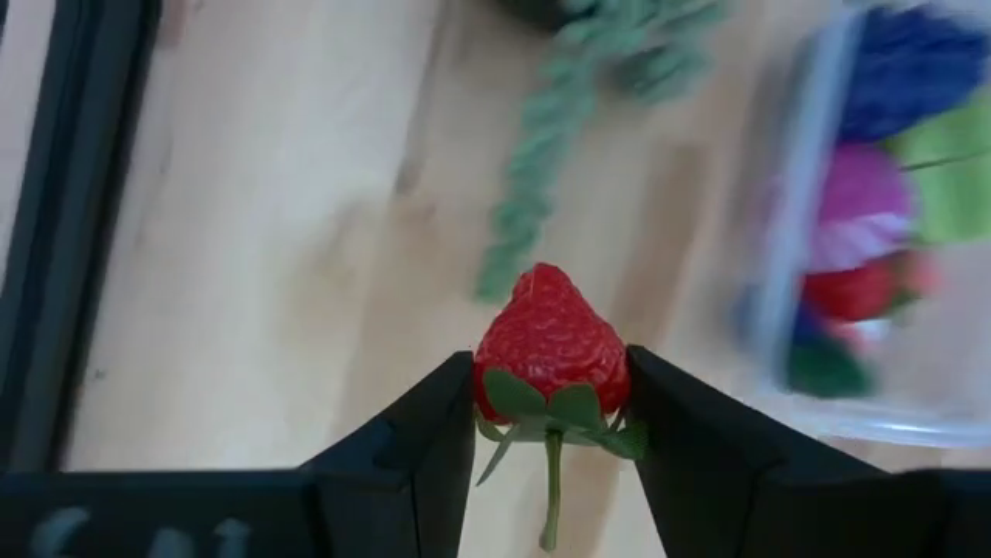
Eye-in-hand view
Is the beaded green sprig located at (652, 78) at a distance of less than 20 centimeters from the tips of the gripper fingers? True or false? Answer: True
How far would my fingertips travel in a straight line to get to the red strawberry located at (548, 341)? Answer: 0.8 inches
